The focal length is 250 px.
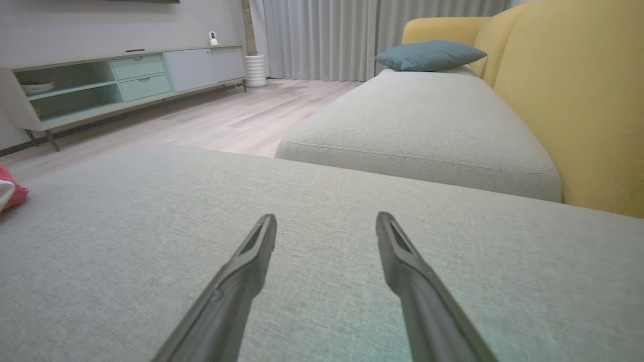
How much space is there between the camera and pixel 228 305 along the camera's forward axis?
0.225 feet

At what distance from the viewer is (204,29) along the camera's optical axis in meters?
2.63

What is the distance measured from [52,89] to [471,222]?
234.3 cm

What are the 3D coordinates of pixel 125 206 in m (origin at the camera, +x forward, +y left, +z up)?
(0.250, 0.203, -0.006)

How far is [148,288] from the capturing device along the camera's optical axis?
0.528 feet

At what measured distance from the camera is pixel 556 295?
5.66 inches

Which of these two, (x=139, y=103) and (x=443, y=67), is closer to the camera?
(x=443, y=67)

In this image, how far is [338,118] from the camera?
571mm

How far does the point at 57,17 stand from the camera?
155.7cm

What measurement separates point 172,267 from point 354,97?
0.70 m

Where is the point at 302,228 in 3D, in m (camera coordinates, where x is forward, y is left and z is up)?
(0.206, 0.017, -0.023)

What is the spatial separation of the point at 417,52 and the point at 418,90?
80.0 cm

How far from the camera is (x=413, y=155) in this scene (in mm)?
450

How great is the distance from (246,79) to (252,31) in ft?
1.93

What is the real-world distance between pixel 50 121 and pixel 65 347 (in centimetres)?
210.2

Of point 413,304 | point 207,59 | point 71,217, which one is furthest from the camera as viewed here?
point 207,59

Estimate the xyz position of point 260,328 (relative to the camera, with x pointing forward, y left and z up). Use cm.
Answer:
(13.5, 3.4, -7.0)

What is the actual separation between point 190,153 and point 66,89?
187.6 cm

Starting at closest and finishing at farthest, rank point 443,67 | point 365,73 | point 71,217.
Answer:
1. point 71,217
2. point 443,67
3. point 365,73

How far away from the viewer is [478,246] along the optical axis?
7.22 inches

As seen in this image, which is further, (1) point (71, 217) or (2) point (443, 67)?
(2) point (443, 67)

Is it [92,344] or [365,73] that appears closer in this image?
[92,344]

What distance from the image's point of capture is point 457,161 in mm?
426
